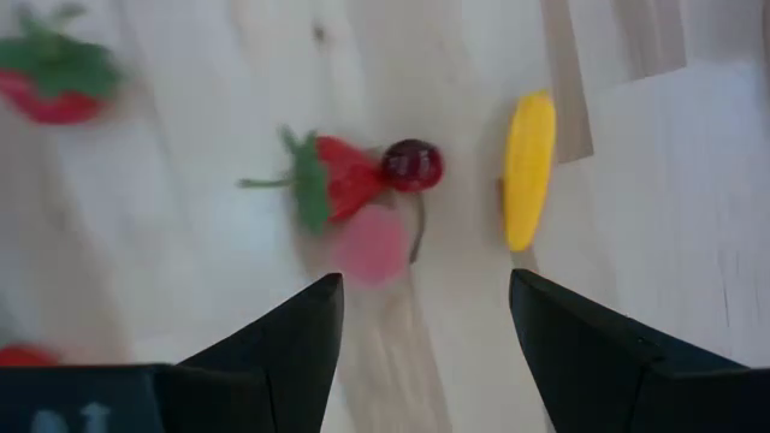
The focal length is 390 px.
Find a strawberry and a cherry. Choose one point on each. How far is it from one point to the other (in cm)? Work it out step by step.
Strawberry: pixel (331, 181), depth ≈ 13.6 cm
Cherry: pixel (410, 162), depth ≈ 14.6 cm
Gap across the image ≈ 2.9 cm
Depth gap = 14.6 − 13.6 = 1.0 cm
Distance = √(gap across the image² + depth gap²) = √(2.9² + 1.0²) = 3.1 cm
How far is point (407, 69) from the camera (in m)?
0.158
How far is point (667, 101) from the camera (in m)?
0.161
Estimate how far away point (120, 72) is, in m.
0.158
